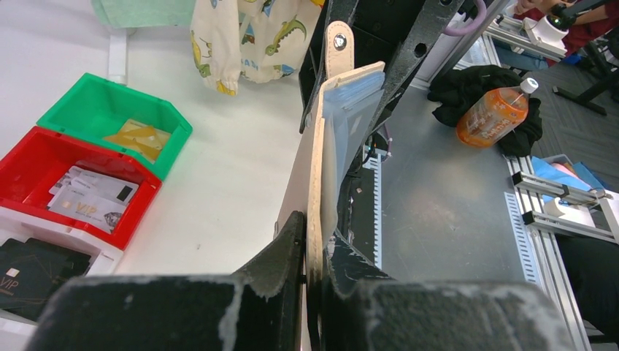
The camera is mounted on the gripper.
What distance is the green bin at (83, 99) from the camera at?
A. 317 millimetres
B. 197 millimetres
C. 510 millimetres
C

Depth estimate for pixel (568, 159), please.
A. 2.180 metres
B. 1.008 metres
A

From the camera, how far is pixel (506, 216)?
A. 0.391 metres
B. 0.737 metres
B

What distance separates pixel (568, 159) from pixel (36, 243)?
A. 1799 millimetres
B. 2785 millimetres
B

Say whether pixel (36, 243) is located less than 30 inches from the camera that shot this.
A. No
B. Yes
B

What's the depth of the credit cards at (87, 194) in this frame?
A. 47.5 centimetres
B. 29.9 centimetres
A

